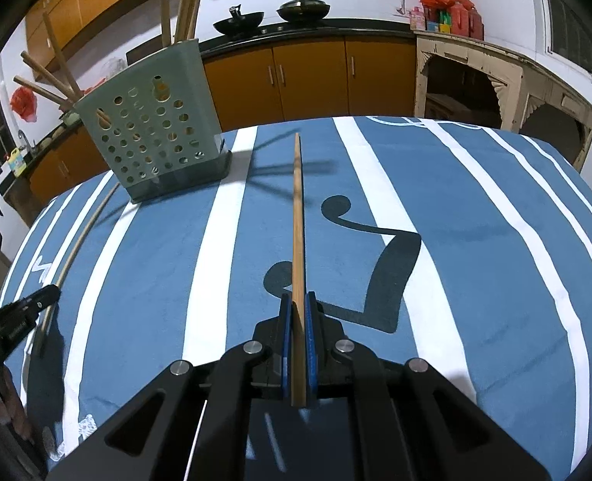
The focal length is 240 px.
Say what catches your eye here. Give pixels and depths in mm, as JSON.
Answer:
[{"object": "darker wooden chopstick", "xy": [297, 221], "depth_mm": 170}]

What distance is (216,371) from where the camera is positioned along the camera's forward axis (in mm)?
62

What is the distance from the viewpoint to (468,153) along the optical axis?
0.731 feet

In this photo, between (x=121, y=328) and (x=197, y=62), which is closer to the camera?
(x=121, y=328)

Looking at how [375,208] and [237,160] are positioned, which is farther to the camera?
[237,160]

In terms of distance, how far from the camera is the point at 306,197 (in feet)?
0.636

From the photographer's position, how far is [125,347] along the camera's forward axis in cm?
12.2

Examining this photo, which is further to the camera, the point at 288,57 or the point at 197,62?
the point at 288,57

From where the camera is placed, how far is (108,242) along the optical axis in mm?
197

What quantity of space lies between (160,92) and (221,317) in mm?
187

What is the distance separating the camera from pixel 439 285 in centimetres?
12.7

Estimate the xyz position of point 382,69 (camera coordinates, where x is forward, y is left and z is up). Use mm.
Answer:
(998, -474, 949)

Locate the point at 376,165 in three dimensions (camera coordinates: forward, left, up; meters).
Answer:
(0.214, -0.078, 0.073)

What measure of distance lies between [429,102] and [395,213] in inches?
47.65

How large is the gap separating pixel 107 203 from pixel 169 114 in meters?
0.184

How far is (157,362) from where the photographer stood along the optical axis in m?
0.115

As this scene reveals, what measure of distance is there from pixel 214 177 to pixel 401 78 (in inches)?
53.59

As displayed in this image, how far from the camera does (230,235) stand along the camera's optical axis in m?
0.177
